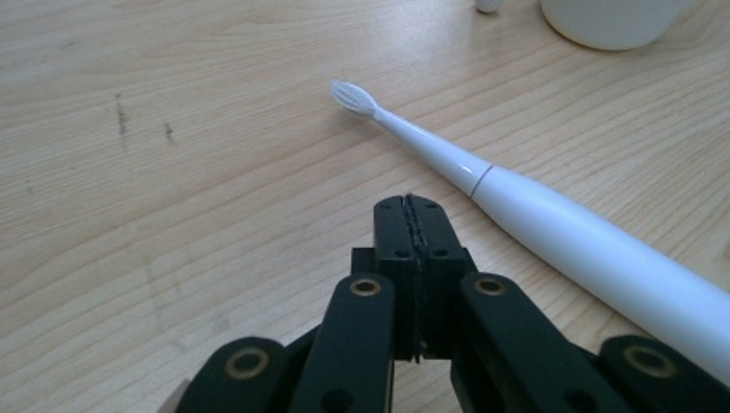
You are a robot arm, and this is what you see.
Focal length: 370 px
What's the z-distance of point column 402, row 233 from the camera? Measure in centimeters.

About 8.8 centimeters.

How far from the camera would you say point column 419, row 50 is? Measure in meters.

Around 0.208 meters.

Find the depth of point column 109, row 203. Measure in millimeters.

The camera is 161 millimeters from point column 109, row 203.

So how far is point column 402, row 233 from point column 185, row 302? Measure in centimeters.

Around 9.7 centimeters, point to point.

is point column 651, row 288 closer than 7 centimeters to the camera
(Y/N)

N

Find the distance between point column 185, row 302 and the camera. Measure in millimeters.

It's 140 millimeters away.

